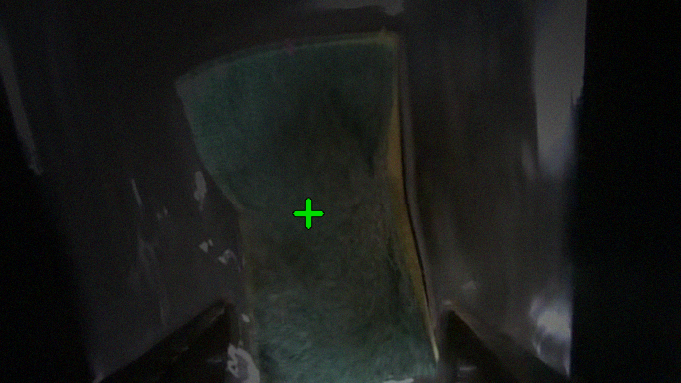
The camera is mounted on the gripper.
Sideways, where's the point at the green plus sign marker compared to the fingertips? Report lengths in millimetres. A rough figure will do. Left 7 mm
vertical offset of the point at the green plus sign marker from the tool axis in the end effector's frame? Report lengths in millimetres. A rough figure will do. Up 28 mm
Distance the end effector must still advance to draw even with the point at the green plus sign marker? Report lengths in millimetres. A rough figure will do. Around 8 mm
